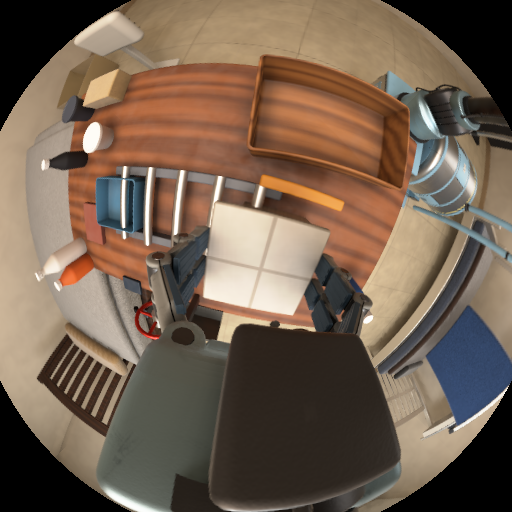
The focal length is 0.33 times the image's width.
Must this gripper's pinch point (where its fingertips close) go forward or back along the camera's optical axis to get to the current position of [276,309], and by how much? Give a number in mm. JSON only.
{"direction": "forward", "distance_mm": 24}

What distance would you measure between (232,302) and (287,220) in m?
0.10

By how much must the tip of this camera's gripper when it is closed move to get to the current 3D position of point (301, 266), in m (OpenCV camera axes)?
(0.036, -0.001, 0.000)

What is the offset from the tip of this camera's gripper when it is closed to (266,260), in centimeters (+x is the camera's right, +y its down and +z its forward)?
(0.5, -0.7, -0.1)

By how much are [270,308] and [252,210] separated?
10.1 cm

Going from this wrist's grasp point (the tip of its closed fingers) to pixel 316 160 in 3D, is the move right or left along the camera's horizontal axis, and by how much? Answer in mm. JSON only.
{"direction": "right", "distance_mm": 82}

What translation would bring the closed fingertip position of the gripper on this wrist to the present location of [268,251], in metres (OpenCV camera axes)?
(0.006, -0.014, -0.005)

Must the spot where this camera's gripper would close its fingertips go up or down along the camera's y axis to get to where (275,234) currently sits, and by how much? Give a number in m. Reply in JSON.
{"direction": "up", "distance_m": 0.028}

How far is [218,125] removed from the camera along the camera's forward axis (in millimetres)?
257

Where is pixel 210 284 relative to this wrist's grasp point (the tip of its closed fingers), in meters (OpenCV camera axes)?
(-0.049, 0.017, 0.012)

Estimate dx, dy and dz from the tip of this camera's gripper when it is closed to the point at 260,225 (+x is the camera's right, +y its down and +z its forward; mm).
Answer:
(-1, -35, -15)

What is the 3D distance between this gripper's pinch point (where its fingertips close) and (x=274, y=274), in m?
0.01

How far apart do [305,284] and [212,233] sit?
97mm

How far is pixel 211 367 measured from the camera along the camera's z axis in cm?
3.9

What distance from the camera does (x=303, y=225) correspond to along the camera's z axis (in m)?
0.13

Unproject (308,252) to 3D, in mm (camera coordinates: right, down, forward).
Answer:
(45, -3, 143)

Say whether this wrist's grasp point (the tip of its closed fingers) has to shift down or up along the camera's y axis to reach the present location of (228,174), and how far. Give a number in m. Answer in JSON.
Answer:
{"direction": "up", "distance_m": 0.168}

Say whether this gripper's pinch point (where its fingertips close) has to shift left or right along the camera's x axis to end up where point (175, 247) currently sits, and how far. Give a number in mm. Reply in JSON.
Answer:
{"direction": "left", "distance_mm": 56}

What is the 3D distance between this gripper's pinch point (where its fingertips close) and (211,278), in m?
0.05

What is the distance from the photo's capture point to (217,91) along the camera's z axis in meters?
0.22
